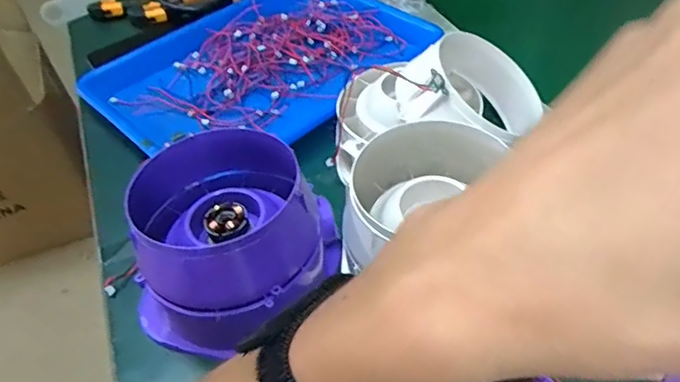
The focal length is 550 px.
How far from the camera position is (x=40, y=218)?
4.579 feet

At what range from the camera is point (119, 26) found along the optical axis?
73.7 cm

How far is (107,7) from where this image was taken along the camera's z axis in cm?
73.2

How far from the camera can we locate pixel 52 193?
136.4 cm

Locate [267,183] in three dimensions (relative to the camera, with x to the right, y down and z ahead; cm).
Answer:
(-5.8, -0.7, 45.3)

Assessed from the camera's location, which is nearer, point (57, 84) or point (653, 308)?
point (653, 308)

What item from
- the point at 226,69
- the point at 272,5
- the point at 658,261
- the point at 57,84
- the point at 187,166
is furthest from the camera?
the point at 57,84

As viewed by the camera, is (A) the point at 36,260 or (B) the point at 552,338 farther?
(A) the point at 36,260

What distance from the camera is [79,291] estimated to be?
1.356 m

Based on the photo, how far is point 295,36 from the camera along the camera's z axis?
64.1 centimetres

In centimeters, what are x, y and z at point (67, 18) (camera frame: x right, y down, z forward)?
(-37.1, -23.6, 76.8)

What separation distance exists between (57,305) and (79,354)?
6.60 inches

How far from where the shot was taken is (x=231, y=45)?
2.051ft

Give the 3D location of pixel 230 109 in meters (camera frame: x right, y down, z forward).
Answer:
(-0.112, -0.084, 0.570)

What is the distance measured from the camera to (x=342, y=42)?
0.628m

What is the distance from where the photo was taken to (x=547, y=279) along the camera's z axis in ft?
0.347

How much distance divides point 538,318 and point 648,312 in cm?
2.0

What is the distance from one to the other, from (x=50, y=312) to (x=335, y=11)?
1.078 metres

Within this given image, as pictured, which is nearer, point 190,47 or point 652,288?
point 652,288

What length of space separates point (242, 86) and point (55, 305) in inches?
39.85

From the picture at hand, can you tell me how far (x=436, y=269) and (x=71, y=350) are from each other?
152.2cm

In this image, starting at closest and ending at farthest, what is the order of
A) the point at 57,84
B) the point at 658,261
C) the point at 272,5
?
the point at 658,261 < the point at 272,5 < the point at 57,84

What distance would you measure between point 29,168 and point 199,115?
36.94 inches
